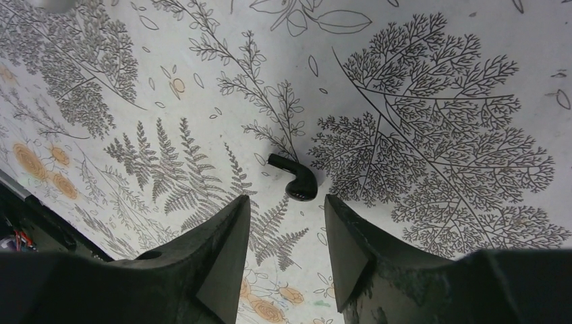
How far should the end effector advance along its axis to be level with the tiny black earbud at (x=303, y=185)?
Still 7 mm.
